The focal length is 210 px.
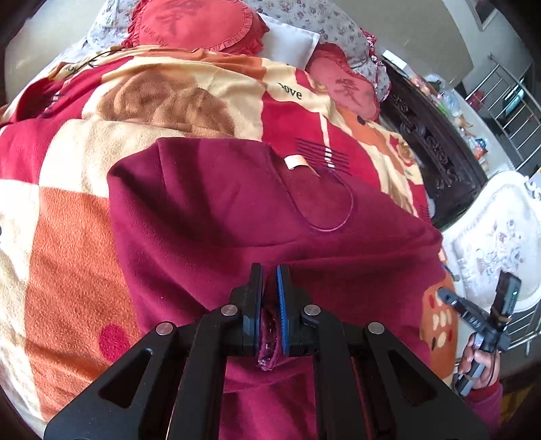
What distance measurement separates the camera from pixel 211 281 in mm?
128

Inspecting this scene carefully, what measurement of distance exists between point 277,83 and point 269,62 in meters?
0.073

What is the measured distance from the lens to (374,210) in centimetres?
23.6

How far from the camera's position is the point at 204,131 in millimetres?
199

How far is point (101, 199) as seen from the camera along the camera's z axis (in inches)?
4.89

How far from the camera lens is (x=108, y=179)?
4.15 inches

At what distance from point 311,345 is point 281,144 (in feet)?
0.957

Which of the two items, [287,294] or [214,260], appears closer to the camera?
[287,294]

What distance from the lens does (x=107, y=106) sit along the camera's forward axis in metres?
0.155

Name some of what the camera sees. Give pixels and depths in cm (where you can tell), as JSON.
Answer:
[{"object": "white pillow", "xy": [290, 44], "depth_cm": 47.7}, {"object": "white upholstered chair", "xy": [493, 237]}, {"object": "patterned blanket", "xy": [68, 254]}, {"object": "maroon fleece garment", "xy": [216, 210], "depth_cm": 15.8}]

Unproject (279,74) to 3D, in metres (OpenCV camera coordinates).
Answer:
(0.025, -0.302, 0.352)

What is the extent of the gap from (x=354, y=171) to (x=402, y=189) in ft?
0.755

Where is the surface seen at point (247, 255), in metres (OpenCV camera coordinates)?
(-0.015, 0.026, 0.157)

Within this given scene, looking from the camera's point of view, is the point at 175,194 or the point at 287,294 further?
the point at 175,194

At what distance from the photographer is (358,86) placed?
652 millimetres

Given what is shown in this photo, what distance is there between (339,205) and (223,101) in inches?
7.99

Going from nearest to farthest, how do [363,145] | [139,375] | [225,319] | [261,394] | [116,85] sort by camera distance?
[139,375]
[225,319]
[261,394]
[116,85]
[363,145]

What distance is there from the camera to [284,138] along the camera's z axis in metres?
0.315
